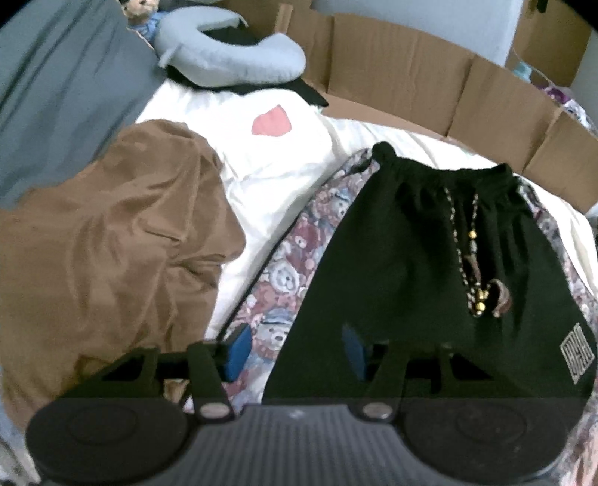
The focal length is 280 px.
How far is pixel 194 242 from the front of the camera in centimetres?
27.4

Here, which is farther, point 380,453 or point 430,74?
point 430,74

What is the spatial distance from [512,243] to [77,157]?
686 millimetres

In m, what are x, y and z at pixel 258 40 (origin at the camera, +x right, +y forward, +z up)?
(-0.076, 0.420, 0.451)

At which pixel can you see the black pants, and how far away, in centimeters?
[430, 239], 33.2 centimeters

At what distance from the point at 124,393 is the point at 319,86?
27.72 inches

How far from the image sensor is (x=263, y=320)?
277mm

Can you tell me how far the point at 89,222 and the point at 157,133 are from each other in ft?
0.653

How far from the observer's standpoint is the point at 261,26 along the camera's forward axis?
449mm

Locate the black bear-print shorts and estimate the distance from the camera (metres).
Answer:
(404, 262), 0.319 metres

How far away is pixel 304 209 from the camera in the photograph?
330 mm

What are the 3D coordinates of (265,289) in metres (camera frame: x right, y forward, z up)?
(-0.031, 0.287, -0.029)

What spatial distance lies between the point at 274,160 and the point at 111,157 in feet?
0.843

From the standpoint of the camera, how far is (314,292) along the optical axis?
30.0cm

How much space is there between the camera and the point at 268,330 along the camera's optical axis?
0.275 m

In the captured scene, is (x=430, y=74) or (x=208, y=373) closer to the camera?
(x=208, y=373)

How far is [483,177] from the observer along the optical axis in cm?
37.5

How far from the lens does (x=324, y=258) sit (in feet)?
1.052

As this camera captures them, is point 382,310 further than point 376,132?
No
